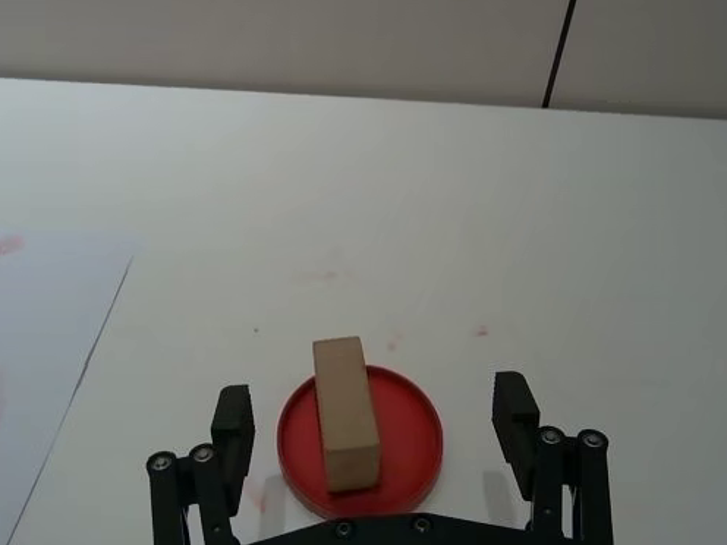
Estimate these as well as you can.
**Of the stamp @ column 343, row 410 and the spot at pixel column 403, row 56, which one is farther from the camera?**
spot at pixel column 403, row 56

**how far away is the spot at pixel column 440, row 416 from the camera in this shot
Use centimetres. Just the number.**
25.7

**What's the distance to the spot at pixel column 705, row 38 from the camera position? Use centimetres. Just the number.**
42.0

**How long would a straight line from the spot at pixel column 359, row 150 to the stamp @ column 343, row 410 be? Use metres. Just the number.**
0.221

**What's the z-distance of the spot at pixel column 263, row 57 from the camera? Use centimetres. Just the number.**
43.4

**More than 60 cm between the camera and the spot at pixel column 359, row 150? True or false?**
false

